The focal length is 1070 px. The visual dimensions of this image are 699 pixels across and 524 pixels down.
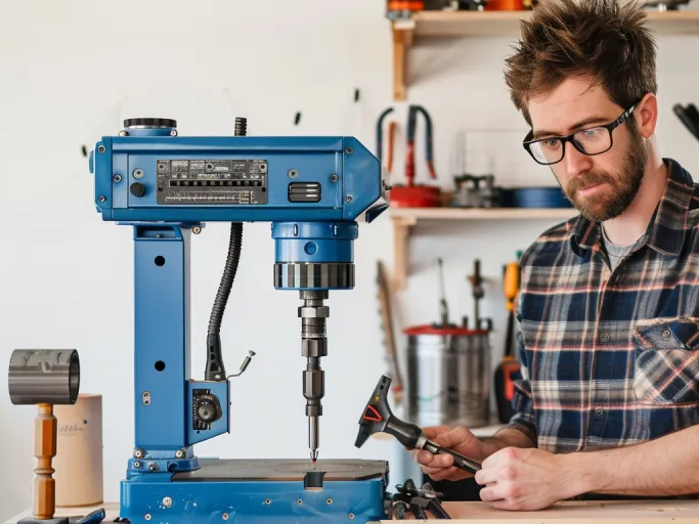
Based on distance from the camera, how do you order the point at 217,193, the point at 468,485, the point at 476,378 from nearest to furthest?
the point at 217,193, the point at 468,485, the point at 476,378

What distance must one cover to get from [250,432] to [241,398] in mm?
113

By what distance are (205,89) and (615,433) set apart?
2.06 metres

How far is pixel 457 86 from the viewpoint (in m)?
3.44

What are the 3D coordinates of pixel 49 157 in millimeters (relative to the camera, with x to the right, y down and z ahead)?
(-961, -337, 3496)

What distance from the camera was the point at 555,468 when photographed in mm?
1552

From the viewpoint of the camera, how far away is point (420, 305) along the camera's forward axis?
3.49 metres

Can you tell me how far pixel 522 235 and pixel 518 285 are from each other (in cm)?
22

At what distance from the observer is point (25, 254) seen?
350 centimetres

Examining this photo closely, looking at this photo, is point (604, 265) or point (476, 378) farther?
point (476, 378)

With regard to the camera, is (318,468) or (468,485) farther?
(468,485)

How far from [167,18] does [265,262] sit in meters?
0.84

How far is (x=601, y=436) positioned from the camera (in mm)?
1840

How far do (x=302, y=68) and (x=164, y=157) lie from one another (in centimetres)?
199

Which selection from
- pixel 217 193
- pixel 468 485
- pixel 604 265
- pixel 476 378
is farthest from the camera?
pixel 476 378

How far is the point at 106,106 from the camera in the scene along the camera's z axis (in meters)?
3.48

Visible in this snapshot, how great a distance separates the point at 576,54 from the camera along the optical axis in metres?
1.74

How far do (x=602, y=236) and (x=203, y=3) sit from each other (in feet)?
6.39

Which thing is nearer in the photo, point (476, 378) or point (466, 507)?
point (466, 507)

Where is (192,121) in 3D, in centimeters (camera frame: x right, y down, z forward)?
(-50, -45, 346)

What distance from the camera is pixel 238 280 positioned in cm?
348

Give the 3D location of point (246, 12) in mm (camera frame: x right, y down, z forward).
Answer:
(-331, -799, 3457)

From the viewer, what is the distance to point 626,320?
6.05ft
